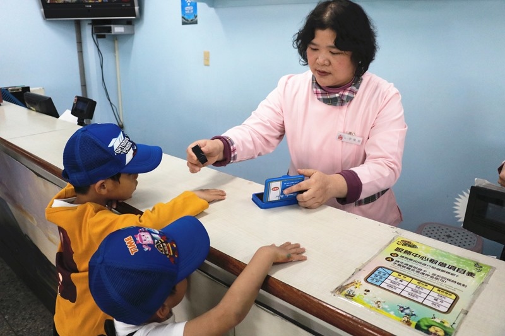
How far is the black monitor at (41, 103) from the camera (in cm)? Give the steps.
Opposite edges: (24, 93), (59, 117)
Actual span ~ 26.3 cm
Apparent span = sqrt((59 - 24)**2 + (117 - 93)**2) = 42 px
Focal length ~ 380 px
Distance from the camera = focal length * actual span / apparent span = 380 * 26.3 / 42 = 238.0 cm
